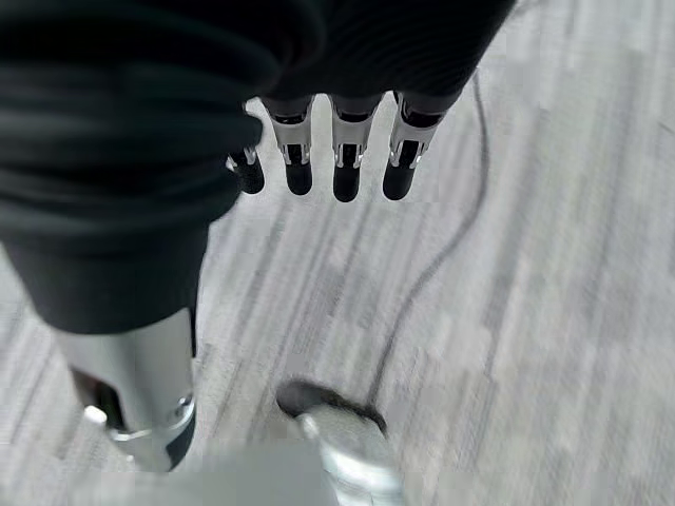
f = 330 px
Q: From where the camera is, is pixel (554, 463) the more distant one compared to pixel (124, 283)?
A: yes
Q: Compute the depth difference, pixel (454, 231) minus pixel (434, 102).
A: Pixel (454, 231) is 49.1 cm farther back.
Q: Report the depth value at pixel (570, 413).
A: About 53.6 cm from the camera.
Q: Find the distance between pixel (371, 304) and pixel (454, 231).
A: About 19.6 cm, straight-line.
